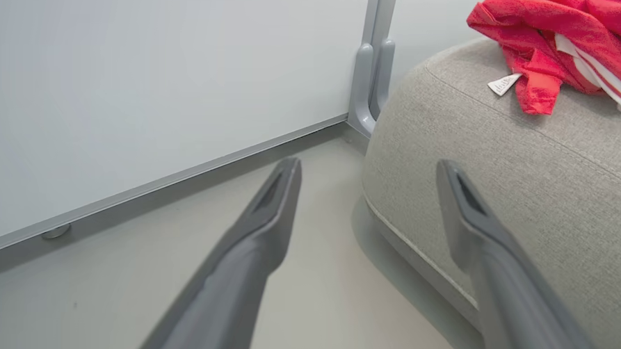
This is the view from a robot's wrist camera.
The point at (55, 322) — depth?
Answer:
roughly 0.461 m
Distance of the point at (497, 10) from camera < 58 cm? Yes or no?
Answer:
yes
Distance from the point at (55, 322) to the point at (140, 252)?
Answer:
roughly 0.125 m
